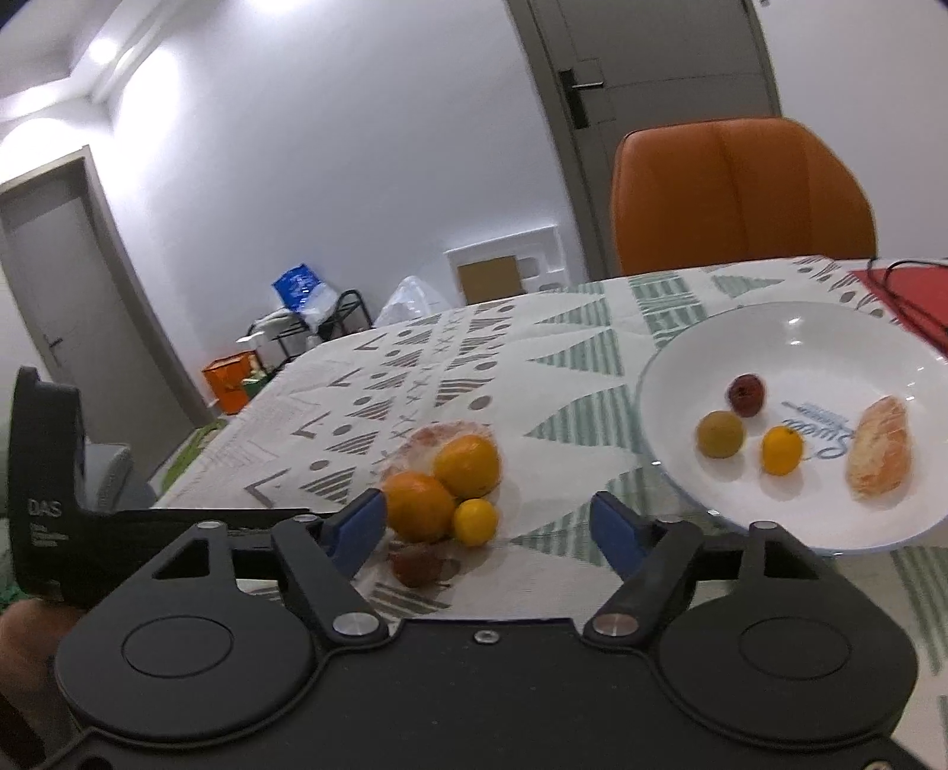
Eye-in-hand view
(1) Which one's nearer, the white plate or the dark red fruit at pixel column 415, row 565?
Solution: The dark red fruit.
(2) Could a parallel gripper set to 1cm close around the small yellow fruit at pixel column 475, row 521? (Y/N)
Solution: N.
